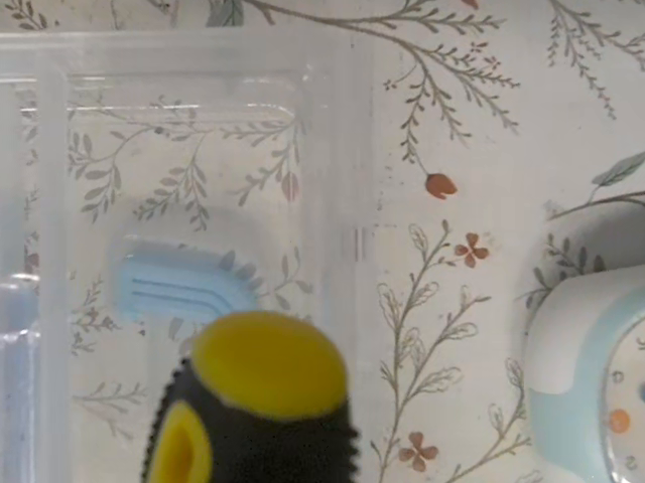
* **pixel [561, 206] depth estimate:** 0.278 meters
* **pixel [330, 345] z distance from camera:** 0.080 meters
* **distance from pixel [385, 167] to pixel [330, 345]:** 0.193 meters
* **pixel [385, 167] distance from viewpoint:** 0.268 meters
